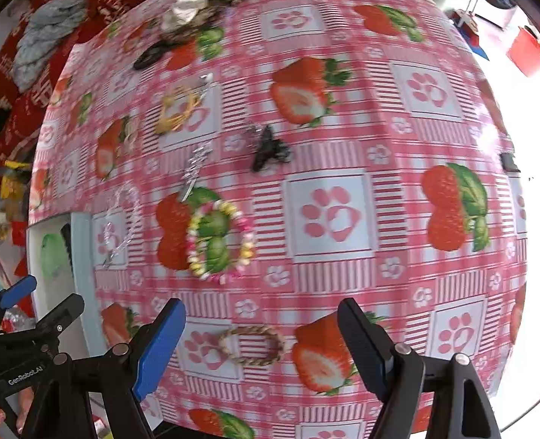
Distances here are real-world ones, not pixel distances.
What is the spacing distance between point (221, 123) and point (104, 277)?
0.768 feet

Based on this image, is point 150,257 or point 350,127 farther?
point 150,257

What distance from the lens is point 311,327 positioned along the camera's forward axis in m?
0.179

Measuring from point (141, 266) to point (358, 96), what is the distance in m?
0.279

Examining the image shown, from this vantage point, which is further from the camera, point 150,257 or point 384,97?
point 150,257

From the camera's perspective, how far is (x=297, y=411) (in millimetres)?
172

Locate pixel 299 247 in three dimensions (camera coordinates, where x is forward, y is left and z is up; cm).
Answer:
(18.8, -2.4, -2.3)

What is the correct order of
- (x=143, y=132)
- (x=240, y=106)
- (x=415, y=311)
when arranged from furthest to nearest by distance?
(x=143, y=132) > (x=240, y=106) > (x=415, y=311)

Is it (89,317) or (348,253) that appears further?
(89,317)

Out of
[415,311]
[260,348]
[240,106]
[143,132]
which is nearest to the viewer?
[415,311]

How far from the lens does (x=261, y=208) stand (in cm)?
19.7

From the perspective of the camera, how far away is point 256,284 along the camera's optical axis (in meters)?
0.193

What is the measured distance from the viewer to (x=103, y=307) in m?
0.233

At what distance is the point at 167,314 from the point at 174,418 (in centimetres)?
25.6

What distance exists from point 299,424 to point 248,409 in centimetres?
5.7

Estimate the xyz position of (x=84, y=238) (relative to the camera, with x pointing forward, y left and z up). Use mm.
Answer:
(230, 239, -18)

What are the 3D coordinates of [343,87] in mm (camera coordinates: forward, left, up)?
(190, -71, 127)

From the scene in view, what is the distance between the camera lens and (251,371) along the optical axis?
0.614 feet

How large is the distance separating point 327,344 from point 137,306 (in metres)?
0.206

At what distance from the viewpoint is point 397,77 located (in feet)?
0.584

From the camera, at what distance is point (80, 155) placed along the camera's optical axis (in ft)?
0.874

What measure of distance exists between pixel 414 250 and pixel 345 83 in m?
0.165

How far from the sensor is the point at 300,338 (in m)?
0.180
